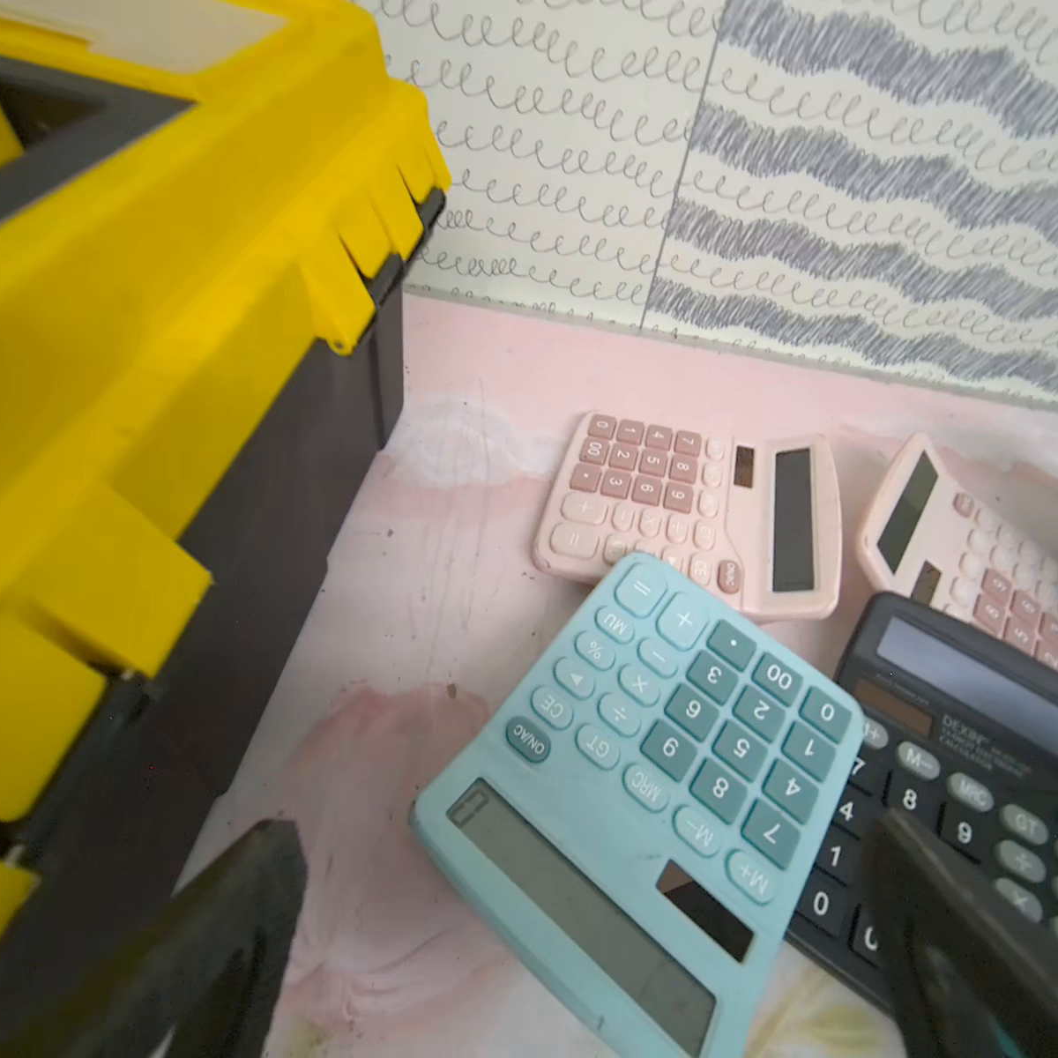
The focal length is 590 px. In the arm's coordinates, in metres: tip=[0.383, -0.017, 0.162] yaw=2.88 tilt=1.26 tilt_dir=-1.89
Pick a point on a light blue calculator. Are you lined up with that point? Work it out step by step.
Light blue calculator: at (625, 821)
Spot straight below the gripper: (515, 1001)
Offset right in the picture ≈ 0.032 m
Offset up in the picture ≈ 0.044 m
Picture right, in the arm's axes = (cos(yaw), sin(yaw)) = (cos(2.88), sin(2.88)) = (-0.966, 0.259)
Picture up, in the arm's axes = (-sin(yaw), cos(yaw)) = (-0.259, -0.966)
Move = offset right × picture right + offset up × picture up = 0.032 × (-0.966, 0.259) + 0.044 × (-0.259, -0.966) = (-0.042, -0.034) m
New position = tip + move = (0.383, -0.017) + (-0.042, -0.034) = (0.341, -0.051) m
Length of the move = √((-0.042)² + (-0.034)²) = 0.054 m
Lined up (within 0.02 m)? 0.054 ≥ 0.02, so no
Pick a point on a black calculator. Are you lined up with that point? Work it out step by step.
Black calculator: at (995, 751)
Spot straight below the gripper: (515, 1001)
Offset right in the picture ≈ 0.196 m
Offset up in the picture ≈ 0.079 m
Picture right, in the arm's axes = (cos(yaw), sin(yaw)) = (cos(2.88), sin(2.88)) = (-0.966, 0.259)
Picture up, in the arm's axes = (-sin(yaw), cos(yaw)) = (-0.259, -0.966)
Move = offset right × picture right + offset up × picture up = 0.196 × (-0.966, 0.259) + 0.079 × (-0.259, -0.966) = (-0.210, -0.026) m
New position = tip + move = (0.383, -0.017) + (-0.210, -0.026) = (0.173, -0.043) m
Length of the move = √((-0.210)² + (-0.026)²) = 0.212 m
Lined up (within 0.02 m)? 0.212 ≥ 0.02, so no
